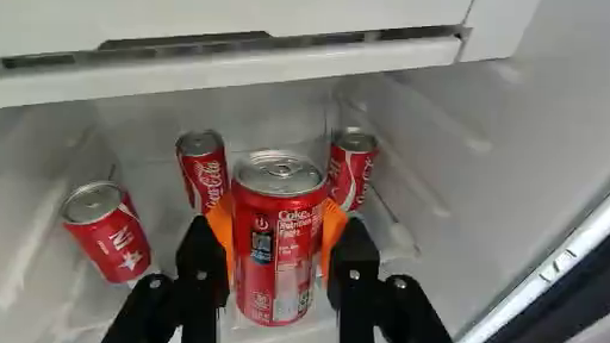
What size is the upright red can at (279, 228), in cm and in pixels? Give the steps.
Actual size ≈ 10.9 cm
Edges: (279, 151), (279, 325)
Apparent size = 325 - 151 = 174 px
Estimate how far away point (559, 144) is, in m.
0.18
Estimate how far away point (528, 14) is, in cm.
18.1
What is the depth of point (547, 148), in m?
0.19
